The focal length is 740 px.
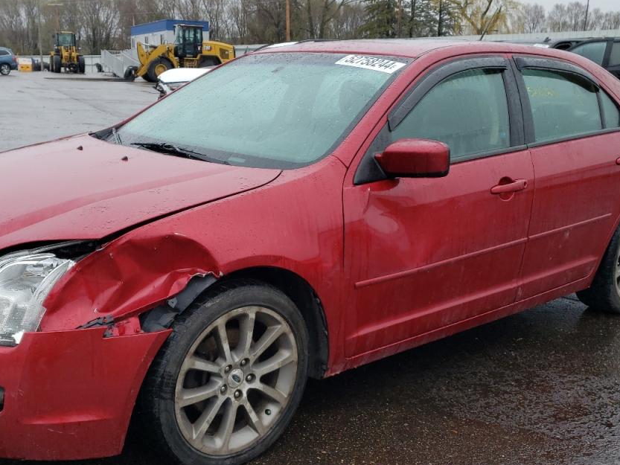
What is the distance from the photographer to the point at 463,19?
73.0 meters

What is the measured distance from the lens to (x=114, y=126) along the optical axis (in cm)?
405

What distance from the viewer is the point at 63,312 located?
2309mm

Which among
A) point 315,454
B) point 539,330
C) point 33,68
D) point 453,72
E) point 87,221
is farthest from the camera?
point 33,68

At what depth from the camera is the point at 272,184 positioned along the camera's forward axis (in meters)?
2.86

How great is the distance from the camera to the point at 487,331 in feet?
14.9

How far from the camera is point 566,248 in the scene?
4.13 meters

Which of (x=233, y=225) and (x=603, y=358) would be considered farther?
(x=603, y=358)

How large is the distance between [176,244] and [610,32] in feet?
86.3

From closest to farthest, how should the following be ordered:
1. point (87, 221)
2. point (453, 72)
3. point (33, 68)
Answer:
point (87, 221), point (453, 72), point (33, 68)

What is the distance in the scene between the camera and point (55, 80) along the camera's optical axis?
129 feet

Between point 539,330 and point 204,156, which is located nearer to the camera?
point 204,156

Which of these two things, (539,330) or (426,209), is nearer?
(426,209)

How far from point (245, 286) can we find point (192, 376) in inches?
15.1

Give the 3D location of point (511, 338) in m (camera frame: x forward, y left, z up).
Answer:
(4.43, -1.18, -0.63)

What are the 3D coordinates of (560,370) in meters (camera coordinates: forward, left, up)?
(4.00, -1.32, -0.73)

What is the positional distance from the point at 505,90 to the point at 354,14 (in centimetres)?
8022

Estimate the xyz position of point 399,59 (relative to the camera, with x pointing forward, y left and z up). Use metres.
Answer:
(3.53, -0.41, 0.80)

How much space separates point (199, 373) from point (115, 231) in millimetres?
651

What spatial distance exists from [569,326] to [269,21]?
78.4 meters

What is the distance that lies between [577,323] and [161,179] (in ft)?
9.91

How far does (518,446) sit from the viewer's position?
316 cm

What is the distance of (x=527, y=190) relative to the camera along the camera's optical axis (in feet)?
12.2
